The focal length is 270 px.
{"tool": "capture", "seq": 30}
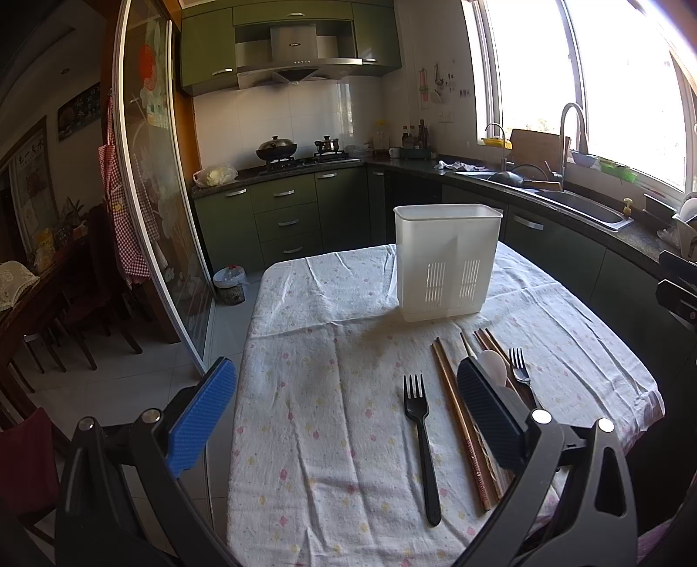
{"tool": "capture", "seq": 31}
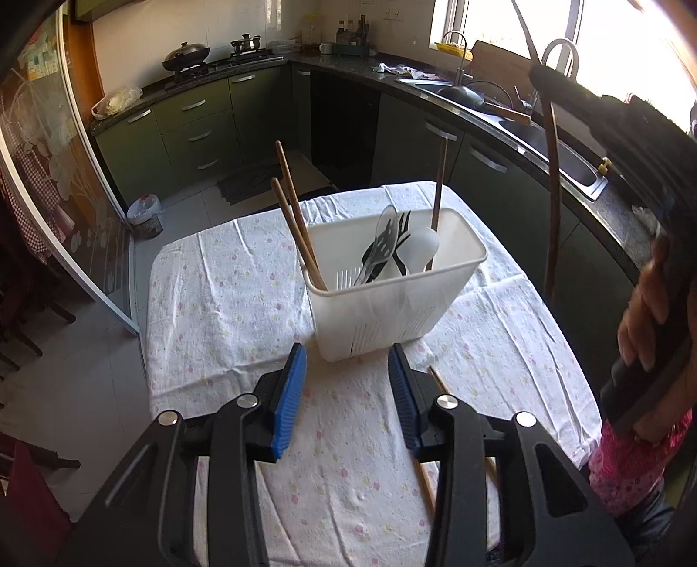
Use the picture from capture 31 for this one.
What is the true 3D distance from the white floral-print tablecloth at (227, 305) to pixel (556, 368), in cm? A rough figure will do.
48 centimetres
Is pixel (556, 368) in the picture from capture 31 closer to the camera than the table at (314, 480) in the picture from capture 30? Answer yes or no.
No
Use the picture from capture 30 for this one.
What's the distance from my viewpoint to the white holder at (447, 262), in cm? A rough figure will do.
33 centimetres
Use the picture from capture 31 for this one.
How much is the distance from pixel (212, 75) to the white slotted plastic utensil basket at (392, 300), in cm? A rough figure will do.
166 centimetres
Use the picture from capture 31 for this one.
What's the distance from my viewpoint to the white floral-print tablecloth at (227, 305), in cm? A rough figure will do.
33 centimetres
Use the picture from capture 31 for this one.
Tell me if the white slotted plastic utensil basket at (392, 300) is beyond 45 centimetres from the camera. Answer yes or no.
No
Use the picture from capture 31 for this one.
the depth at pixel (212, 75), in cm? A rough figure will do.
103 centimetres
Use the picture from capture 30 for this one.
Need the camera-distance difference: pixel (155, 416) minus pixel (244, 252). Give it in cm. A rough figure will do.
-181 centimetres
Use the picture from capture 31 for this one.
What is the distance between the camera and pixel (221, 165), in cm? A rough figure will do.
154 centimetres
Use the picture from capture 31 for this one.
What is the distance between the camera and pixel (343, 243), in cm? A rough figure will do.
22 centimetres
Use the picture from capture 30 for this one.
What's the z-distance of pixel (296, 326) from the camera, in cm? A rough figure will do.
40 centimetres
